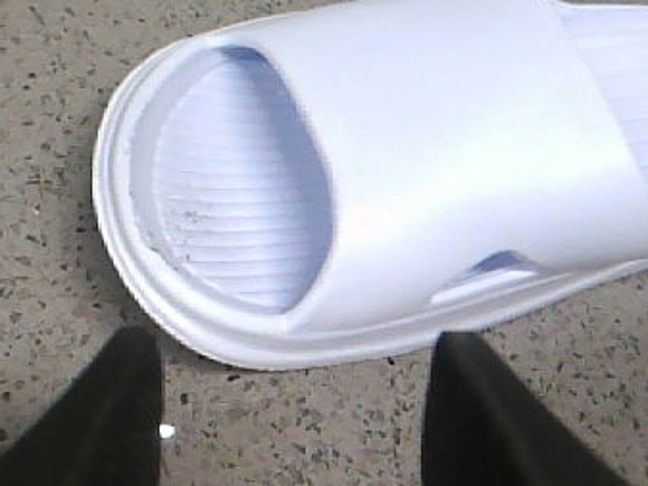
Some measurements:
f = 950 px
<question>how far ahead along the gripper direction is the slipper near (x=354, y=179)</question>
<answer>About 10.0cm, forward only.</answer>
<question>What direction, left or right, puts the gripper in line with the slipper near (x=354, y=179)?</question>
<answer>The answer is right.</answer>
